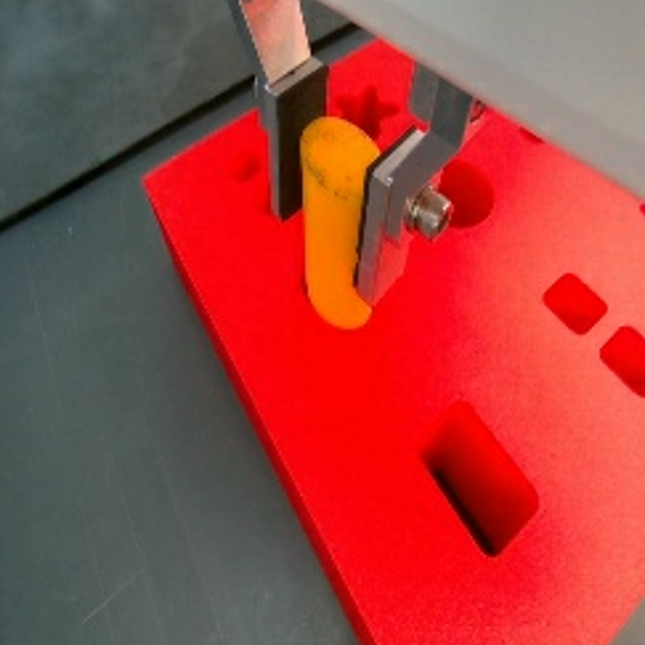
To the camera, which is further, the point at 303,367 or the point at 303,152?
the point at 303,367

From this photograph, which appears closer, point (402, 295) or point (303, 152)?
point (303, 152)

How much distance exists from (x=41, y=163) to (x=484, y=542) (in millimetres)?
326

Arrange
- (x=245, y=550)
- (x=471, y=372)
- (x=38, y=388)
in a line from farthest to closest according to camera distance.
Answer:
(x=38, y=388) > (x=245, y=550) > (x=471, y=372)

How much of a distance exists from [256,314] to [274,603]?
0.091 meters

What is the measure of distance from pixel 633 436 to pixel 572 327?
48 millimetres

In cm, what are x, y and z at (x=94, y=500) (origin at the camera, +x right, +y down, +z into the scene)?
(-11.0, 6.4, 19.6)

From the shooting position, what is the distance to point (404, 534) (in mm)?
136

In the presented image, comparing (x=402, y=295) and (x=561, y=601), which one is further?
(x=402, y=295)

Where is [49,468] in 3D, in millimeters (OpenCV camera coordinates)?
(-138, 55, 204)

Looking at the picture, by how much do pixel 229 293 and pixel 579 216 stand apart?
16.2 centimetres

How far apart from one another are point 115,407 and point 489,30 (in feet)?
0.710

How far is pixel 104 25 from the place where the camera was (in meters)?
0.290

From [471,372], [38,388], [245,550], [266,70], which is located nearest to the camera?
[266,70]

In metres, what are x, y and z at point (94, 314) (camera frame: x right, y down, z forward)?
(-0.138, -0.004, 0.245)

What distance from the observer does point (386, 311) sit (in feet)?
0.573

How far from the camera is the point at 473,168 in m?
0.211

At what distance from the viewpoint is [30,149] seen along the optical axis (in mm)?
279

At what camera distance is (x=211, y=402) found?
0.216 meters

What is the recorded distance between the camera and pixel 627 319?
0.549 feet

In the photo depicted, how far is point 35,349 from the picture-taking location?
0.236 m

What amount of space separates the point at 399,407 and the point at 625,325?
94 millimetres

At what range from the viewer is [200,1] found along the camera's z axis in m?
0.314
